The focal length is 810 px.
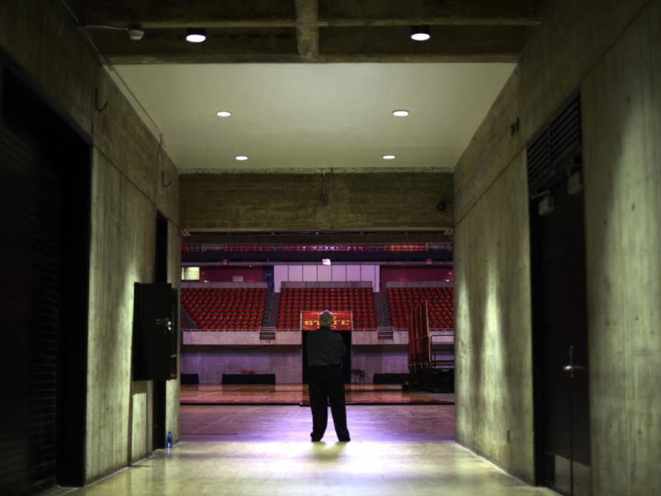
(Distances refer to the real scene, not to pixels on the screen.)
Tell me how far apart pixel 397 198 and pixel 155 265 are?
3.01 metres

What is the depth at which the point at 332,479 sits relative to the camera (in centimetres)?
615

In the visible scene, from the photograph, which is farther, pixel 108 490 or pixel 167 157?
pixel 167 157

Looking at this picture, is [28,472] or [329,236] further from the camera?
[329,236]

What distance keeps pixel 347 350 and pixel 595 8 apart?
2446 cm

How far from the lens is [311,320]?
27.5 meters

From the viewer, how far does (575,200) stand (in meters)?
4.90

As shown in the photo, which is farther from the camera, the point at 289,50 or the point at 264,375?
the point at 264,375

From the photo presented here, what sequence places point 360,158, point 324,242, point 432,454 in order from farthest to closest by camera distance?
point 324,242 > point 360,158 > point 432,454

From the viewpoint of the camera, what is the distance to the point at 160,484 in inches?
230

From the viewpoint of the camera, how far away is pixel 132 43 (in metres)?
5.88

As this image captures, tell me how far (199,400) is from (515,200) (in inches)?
501

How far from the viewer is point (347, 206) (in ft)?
31.8

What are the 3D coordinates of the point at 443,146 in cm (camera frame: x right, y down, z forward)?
(124, -111, 884)

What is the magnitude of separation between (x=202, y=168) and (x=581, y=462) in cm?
624

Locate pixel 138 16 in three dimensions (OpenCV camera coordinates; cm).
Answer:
(-127, -152, 530)

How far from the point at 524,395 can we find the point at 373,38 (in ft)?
9.24

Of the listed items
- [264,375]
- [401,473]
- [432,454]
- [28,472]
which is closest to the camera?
[28,472]

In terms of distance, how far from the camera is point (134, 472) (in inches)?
256

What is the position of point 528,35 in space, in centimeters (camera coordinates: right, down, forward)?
(139, -149, 568)

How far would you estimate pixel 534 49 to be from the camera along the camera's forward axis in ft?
18.1

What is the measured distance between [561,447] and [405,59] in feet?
9.63

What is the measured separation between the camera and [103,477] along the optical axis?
237 inches
